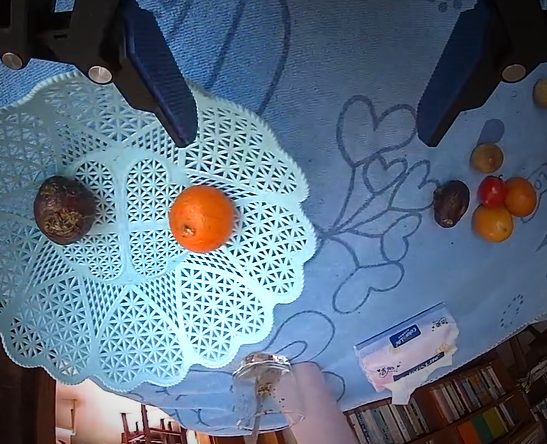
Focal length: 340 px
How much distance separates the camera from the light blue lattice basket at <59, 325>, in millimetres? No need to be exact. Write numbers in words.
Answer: One hundred ninety-four millimetres
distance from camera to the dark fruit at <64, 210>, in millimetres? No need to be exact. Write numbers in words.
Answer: One hundred fifty-four millimetres
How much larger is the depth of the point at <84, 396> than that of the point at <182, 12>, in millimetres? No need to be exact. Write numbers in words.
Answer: One thousand eight hundred forty-three millimetres
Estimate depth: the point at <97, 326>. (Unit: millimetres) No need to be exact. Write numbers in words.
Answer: Two hundred fourteen millimetres
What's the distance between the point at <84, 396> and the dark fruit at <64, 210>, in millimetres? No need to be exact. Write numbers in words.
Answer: Two thousand six hundred two millimetres
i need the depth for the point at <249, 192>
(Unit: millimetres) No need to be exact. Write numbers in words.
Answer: One hundred ninety-four millimetres
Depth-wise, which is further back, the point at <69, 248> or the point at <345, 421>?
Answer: The point at <345, 421>
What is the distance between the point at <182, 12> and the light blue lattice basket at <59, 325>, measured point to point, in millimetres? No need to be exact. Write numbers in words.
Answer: Two hundred nine millimetres
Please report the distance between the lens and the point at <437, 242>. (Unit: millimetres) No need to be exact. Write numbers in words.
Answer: Two hundred ninety-two millimetres
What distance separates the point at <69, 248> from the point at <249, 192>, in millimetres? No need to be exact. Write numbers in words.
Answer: One hundred twenty-five millimetres
